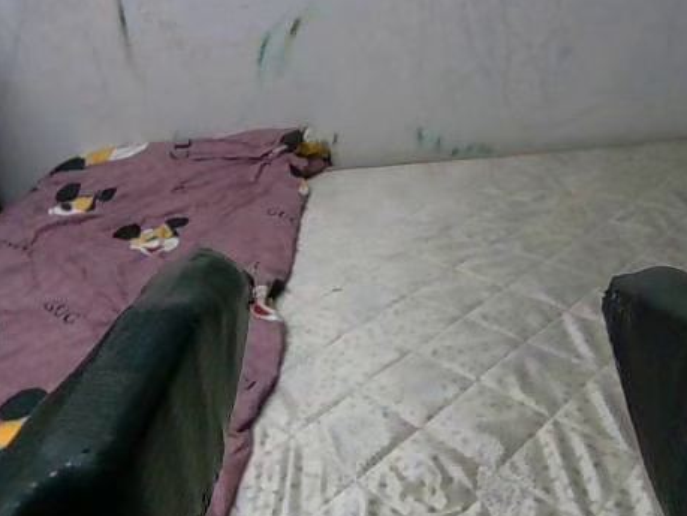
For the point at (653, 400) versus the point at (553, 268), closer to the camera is the point at (653, 400).
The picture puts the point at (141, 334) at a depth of 72 mm.
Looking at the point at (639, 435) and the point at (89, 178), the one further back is the point at (89, 178).
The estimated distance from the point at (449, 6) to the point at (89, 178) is 799 mm.
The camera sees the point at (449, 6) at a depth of 1195 mm.
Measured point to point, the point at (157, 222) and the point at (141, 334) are 1094 mm apart.
